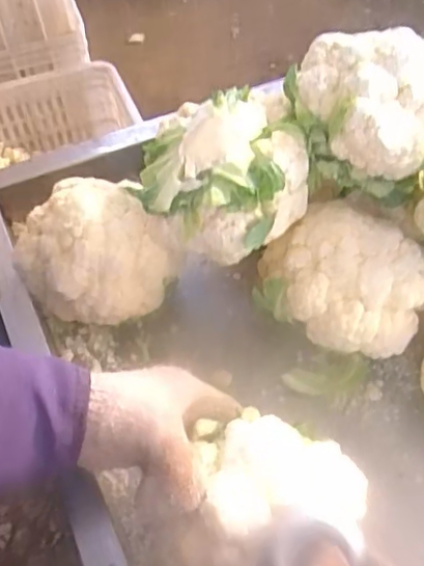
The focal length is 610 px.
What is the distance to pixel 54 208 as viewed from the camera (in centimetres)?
56.8

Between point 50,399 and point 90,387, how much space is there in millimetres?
26

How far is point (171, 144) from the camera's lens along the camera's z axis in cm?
54.2

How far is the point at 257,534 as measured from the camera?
37.1 cm

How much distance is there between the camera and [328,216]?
0.546 m

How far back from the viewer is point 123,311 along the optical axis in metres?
0.561

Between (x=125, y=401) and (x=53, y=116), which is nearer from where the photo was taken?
(x=125, y=401)

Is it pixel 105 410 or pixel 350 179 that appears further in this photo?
pixel 350 179

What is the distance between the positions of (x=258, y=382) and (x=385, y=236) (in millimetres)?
184

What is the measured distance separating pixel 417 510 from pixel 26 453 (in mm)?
335

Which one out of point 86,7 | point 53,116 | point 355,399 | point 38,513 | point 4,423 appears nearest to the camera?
point 4,423

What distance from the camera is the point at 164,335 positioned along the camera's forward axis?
63.7cm

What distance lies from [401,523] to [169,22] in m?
1.350

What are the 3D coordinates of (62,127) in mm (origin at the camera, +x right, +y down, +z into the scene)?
(-243, -253, 1027)

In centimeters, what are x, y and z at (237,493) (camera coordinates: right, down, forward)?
(1.7, 13.6, 38.3)

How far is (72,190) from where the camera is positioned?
1.917 feet

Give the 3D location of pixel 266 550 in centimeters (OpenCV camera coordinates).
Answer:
(3.4, 16.8, 37.0)

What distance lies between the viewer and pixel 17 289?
57.2cm

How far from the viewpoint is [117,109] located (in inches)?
40.02

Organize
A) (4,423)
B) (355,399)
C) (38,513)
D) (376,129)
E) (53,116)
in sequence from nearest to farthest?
(4,423) < (376,129) < (355,399) < (38,513) < (53,116)

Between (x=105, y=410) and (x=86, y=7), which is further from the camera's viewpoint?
(x=86, y=7)

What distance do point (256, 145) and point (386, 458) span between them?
300mm

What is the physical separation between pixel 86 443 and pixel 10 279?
240 millimetres
